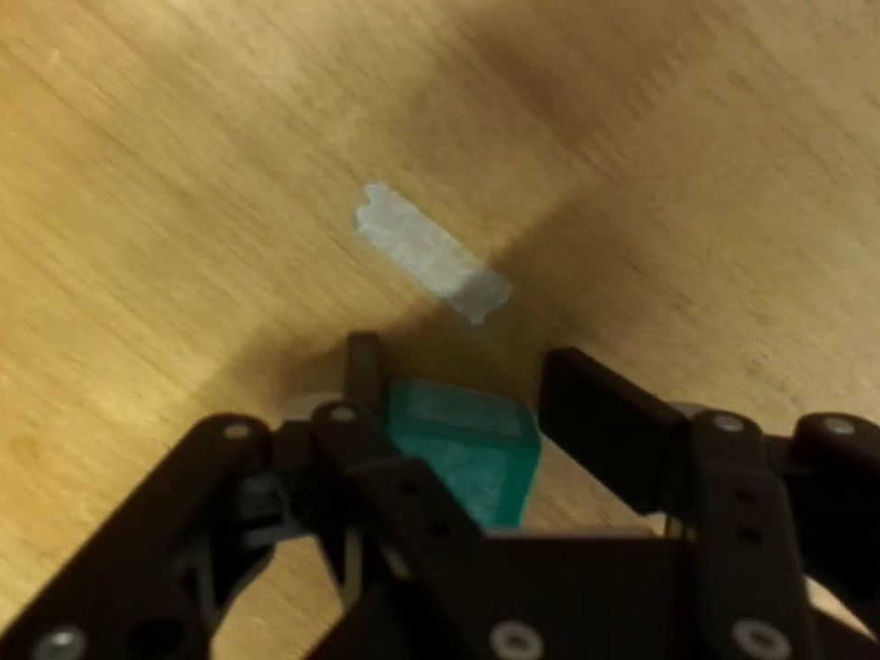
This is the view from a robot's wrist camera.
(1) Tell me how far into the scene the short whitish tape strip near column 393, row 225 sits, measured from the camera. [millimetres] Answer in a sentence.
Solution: The camera is separated from the short whitish tape strip near column 393, row 225 by 154 millimetres.
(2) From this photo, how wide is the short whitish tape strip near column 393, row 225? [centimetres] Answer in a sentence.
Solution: The real width of the short whitish tape strip near column 393, row 225 is roughly 1.3 centimetres.
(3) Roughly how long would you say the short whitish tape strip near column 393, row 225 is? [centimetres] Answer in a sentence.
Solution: The longest measurement of the short whitish tape strip near column 393, row 225 is around 3.8 centimetres.
